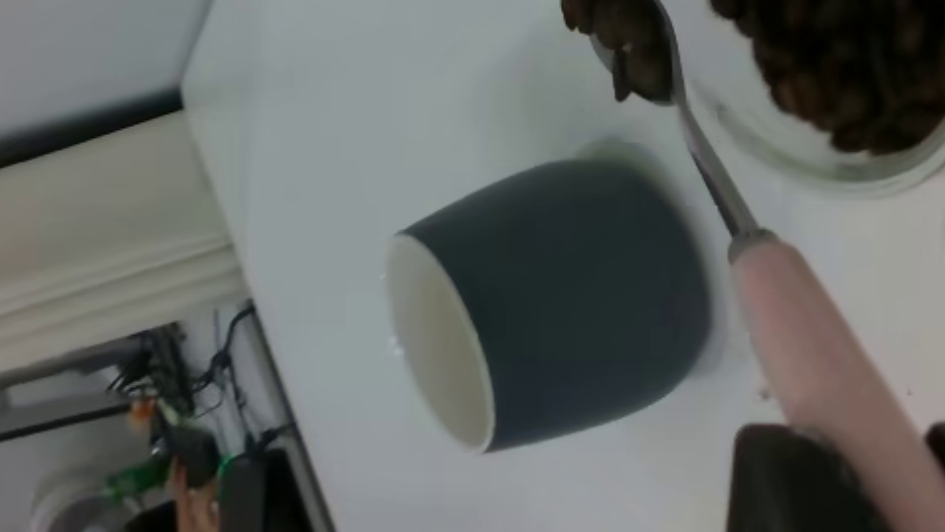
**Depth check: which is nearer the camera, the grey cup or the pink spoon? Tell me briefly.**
the pink spoon

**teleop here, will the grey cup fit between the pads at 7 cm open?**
No

